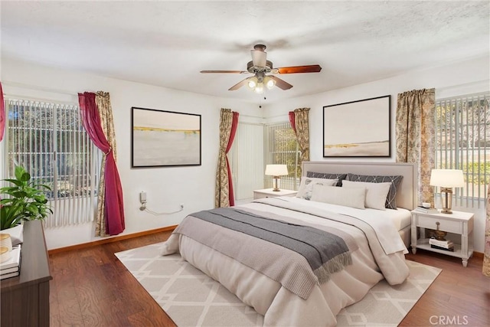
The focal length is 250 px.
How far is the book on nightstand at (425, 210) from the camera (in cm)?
334.0
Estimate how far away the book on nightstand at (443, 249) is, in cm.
316.6
